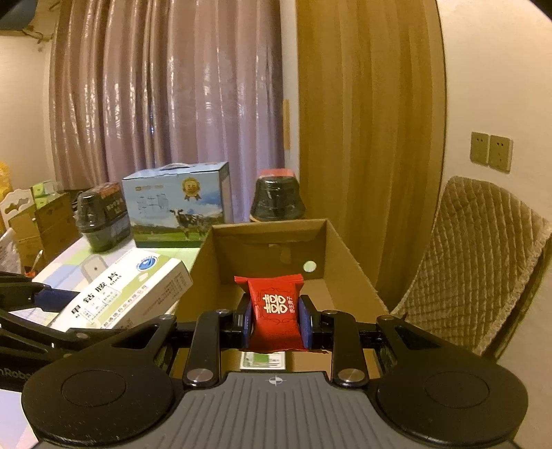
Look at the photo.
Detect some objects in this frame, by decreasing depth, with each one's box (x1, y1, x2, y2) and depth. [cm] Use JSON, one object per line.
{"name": "pink curtain", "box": [50, 0, 283, 221], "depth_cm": 124.5}
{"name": "blue milk carton box", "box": [122, 162, 233, 247], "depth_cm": 60.4}
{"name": "black plastic food container", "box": [76, 182, 130, 252], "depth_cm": 59.8}
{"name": "wall socket", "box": [470, 132, 490, 165], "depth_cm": 52.0}
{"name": "open cardboard box", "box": [177, 219, 387, 374], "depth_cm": 48.1}
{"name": "quilted chair", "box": [392, 176, 552, 357], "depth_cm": 47.9}
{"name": "green white small box", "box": [240, 352, 286, 370], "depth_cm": 30.0}
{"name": "green white small box", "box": [49, 248, 192, 332], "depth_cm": 16.0}

